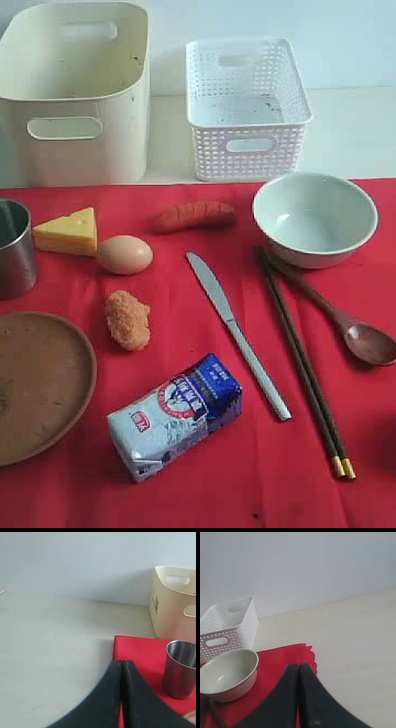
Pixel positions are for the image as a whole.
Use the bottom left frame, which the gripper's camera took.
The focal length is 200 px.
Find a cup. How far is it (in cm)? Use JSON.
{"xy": [185, 669], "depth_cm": 31.2}
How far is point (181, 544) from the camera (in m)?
0.597
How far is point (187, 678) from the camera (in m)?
0.320
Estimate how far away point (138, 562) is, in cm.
62.7
